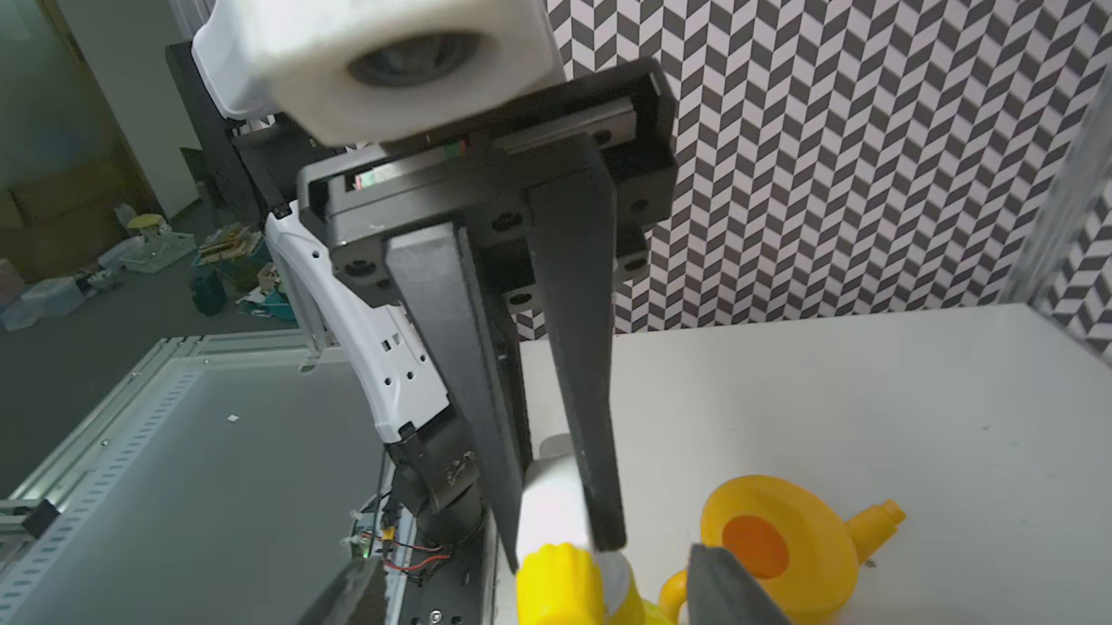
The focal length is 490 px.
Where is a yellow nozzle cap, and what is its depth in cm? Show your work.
Position in the image: (556, 579)
Edge pixels: (518, 617), (605, 610)
Apparent span = √((605 − 518)² + (617 − 610)²) = 87 px
Actual span ≈ 1.6 cm
Distance = focal length × actual span ÷ apparent span = 490 × 1.6 ÷ 87 = 9.0 cm
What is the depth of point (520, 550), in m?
0.107
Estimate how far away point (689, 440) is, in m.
0.540
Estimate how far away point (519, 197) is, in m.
0.123
